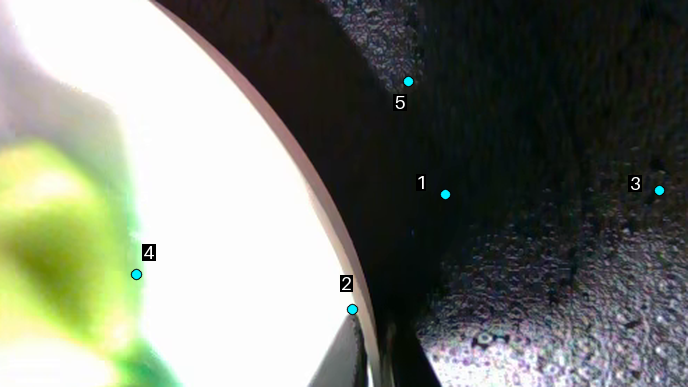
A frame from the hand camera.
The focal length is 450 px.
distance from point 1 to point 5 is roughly 0.9 inches
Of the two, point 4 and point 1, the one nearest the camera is point 1.
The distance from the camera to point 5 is 3.2 inches.
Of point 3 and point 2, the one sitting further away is point 2.
